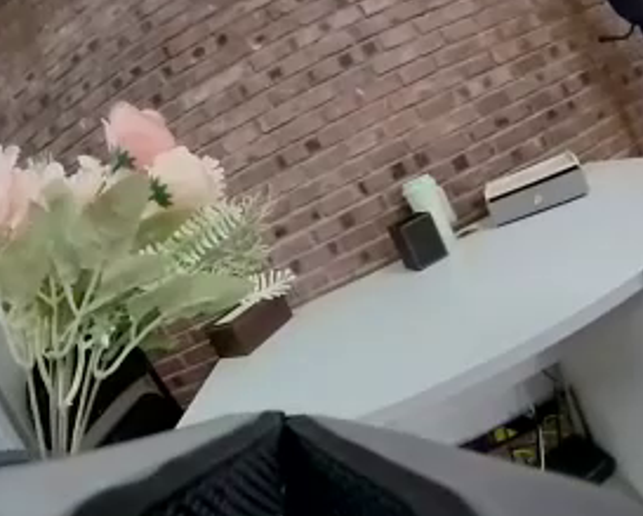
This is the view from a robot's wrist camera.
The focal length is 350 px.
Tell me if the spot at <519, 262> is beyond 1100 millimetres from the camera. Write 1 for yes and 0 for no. 0
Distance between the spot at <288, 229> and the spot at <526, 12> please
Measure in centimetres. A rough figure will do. 103
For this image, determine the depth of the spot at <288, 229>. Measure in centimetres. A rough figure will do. 103
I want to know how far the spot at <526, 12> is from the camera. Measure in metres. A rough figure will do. 0.93
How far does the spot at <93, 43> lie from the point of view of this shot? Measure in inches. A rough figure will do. 36
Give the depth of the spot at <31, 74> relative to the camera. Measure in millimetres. 921
